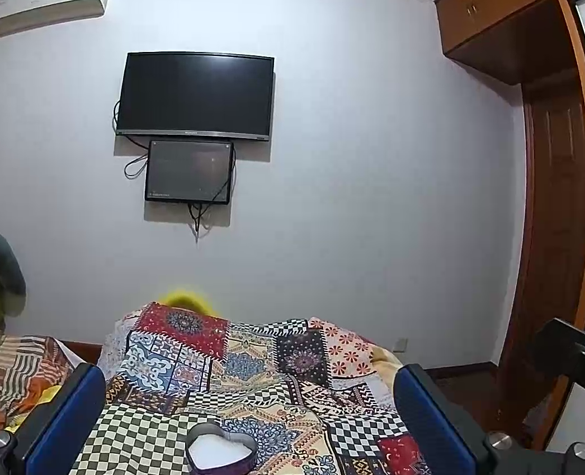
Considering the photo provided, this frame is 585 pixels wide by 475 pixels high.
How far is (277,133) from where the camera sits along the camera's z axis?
1.63 metres

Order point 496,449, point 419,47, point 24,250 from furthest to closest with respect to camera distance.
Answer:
point 419,47, point 24,250, point 496,449

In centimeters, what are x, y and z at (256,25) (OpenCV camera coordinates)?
(-15.0, -112.9, 156.9)

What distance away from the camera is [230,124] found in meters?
1.51

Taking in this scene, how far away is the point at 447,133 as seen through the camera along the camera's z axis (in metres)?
1.84

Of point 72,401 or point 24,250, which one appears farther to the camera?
point 24,250

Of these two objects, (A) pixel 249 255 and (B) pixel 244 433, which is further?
(A) pixel 249 255

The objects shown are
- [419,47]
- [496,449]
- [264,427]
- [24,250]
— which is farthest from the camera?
[419,47]

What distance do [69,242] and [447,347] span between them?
2.27 meters

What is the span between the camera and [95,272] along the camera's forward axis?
1480 millimetres

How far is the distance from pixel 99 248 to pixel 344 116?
1.40 m

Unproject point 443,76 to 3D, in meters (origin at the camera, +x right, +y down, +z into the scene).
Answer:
(0.951, -0.999, 1.821)

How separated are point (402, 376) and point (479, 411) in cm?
202.4

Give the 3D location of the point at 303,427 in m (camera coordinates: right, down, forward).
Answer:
(0.025, 0.291, 0.473)

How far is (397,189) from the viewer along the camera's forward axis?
178.9 centimetres

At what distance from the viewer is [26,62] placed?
1.30 metres

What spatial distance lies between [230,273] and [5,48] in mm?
1913

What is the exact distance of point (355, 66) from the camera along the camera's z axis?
5.566 ft

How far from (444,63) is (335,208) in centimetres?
122.5

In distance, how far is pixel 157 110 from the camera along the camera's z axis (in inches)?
56.31

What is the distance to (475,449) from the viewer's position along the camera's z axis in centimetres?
6.7

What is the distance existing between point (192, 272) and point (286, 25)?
4.559 feet
